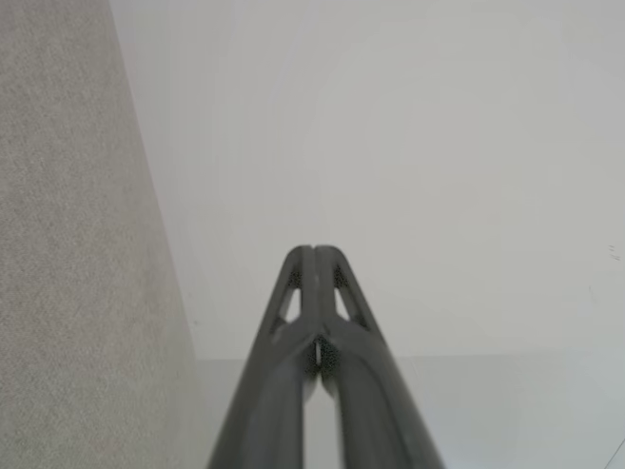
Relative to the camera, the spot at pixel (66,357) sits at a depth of 11 inches.
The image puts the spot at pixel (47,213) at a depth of 10 inches.
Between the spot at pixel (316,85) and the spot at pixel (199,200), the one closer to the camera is the spot at pixel (316,85).
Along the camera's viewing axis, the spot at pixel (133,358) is 15 inches out.
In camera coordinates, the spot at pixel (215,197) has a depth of 25 inches.
